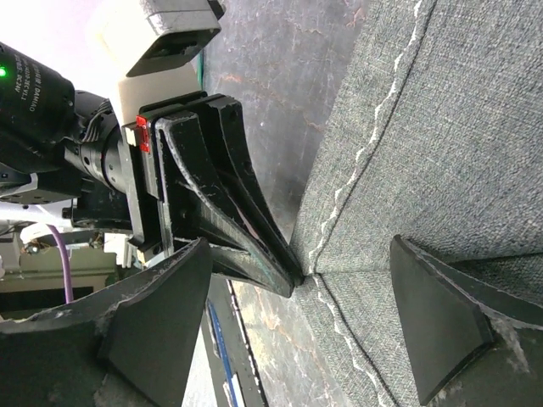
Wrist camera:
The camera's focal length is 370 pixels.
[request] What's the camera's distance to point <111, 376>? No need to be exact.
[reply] 8 centimeters
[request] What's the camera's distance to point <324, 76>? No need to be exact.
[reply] 23 centimeters
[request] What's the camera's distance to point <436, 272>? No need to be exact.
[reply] 10 centimeters
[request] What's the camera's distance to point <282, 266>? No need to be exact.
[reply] 23 centimeters
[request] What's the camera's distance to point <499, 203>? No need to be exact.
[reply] 12 centimeters
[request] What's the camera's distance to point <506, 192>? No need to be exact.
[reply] 12 centimeters
